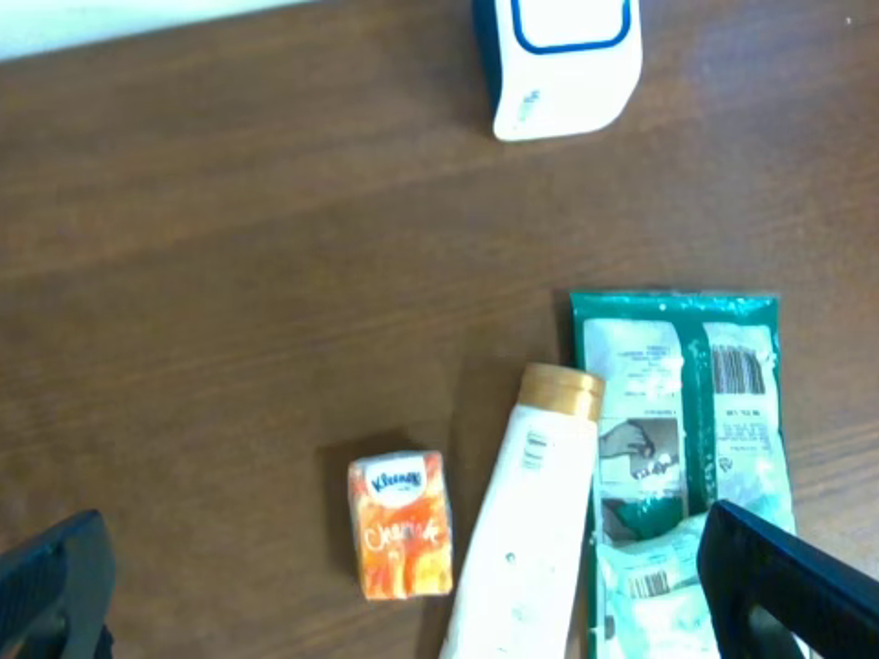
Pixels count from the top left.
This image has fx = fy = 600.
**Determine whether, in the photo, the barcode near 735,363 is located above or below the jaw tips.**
Above.

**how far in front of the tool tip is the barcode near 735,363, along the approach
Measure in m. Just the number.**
0.259

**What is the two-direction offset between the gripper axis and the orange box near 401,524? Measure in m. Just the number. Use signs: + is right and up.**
-0.004, -0.172

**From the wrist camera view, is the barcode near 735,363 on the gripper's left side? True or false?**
False.

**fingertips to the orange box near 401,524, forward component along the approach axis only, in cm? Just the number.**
18.1

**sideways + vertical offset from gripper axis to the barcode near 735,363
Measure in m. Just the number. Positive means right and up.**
0.207, -0.112

